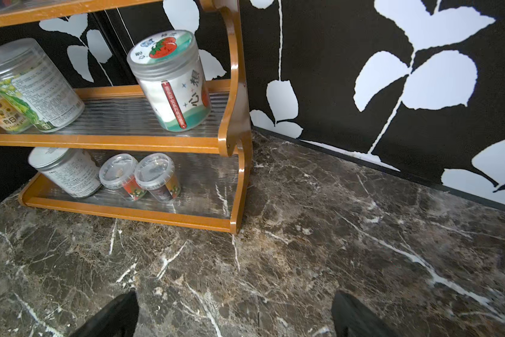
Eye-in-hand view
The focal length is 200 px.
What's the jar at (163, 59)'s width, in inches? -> 3 inches
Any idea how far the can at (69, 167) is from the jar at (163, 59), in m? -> 0.30 metres
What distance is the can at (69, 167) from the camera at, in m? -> 0.38 metres
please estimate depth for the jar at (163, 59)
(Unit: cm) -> 22 centimetres
